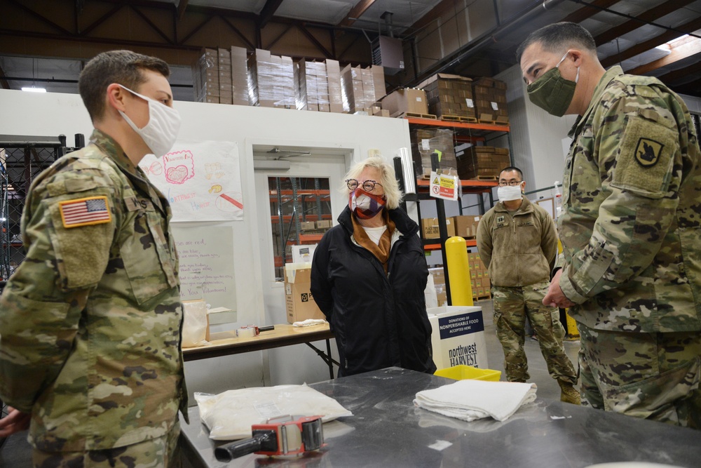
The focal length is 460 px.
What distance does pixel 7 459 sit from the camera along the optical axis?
3.09 meters

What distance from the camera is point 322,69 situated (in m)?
4.99

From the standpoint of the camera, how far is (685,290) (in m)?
1.27

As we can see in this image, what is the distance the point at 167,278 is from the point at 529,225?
10.5ft

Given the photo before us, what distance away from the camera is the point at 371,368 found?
6.93 feet

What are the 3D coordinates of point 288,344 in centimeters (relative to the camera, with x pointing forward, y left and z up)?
(314, 43, -76)

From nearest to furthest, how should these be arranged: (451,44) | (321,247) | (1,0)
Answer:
(321,247) < (1,0) < (451,44)

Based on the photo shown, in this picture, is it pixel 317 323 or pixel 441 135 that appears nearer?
pixel 317 323

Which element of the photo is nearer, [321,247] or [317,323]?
[321,247]

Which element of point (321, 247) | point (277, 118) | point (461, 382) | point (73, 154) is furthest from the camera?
point (277, 118)

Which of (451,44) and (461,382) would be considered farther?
(451,44)

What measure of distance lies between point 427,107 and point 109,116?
649 cm

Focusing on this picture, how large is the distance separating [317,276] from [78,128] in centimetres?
241

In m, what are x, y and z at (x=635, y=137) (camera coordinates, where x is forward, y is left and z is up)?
(1.26, -0.79, 0.27)

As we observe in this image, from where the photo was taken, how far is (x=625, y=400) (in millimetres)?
1293

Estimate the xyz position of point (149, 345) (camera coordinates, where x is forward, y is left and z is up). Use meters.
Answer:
(1.08, 0.47, -0.26)

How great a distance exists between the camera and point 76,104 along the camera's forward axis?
3.48 m

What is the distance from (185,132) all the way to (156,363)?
10.2 feet

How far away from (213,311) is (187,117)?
5.58 ft

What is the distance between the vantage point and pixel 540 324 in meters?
3.53

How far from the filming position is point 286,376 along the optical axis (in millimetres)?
4070

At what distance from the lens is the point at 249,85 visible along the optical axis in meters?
4.78

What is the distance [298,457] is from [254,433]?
0.11m
